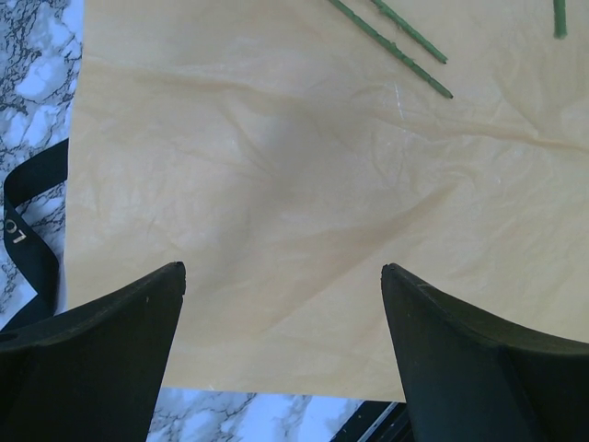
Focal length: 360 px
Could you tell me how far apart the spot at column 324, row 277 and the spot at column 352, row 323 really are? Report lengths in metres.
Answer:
Around 0.050 metres.
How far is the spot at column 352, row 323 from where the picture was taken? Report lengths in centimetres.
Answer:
About 31.4 centimetres from the camera.
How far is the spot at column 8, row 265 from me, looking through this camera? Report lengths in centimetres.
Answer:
27.5 centimetres or so.
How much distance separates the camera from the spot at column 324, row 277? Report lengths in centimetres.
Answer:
30.3 centimetres from the camera.
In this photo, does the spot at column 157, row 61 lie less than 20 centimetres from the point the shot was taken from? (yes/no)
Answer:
no
